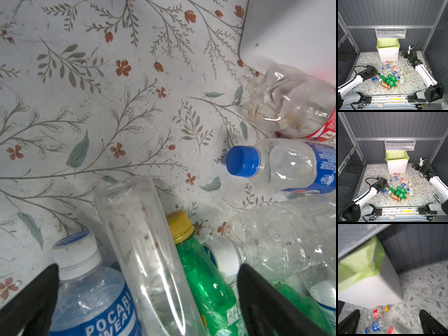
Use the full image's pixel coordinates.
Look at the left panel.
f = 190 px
Would the tool's pointing direction hit within 0.03 meters of the blue-labelled bottle at (94, 296)?
=> no
sideways offset the green bottle at (201, 276) vs gripper
Give it in meters. Roughly is fine.
=> right by 0.04
In the direction the gripper is pointing, how far off is the green bottle at (201, 276) (meters)? Roughly is fine.
=> 0.03
